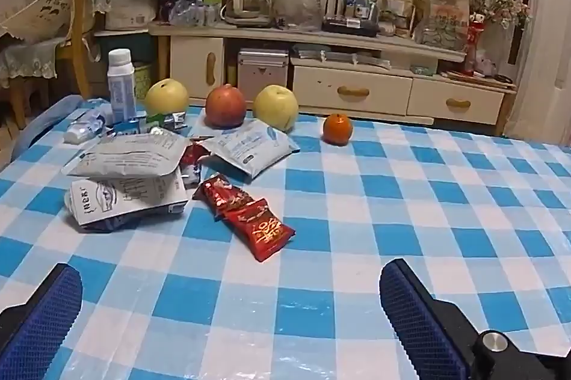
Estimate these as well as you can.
Operator: After a horizontal flip of the image, would the red apple at x=225, y=105 sit on the left side of the orange at x=336, y=130?
(a) no
(b) yes
Robot: (a) no
Operator: In a depth map from this camera where larger values mean farther, would the red snack wrapper at x=266, y=235 have a larger value than the red apple at x=225, y=105?
(a) yes
(b) no
Robot: (b) no
Operator: With y measured downward from the top of the image, whose center has the lower y number, the red snack wrapper at x=266, y=235 or the red apple at x=225, y=105?
(a) the red apple
(b) the red snack wrapper
Robot: (a) the red apple
Operator: Sweeping across the picture rightward, which of the orange at x=336, y=130 or the red apple at x=225, y=105 gets touched first?
(a) the orange
(b) the red apple
Robot: (b) the red apple
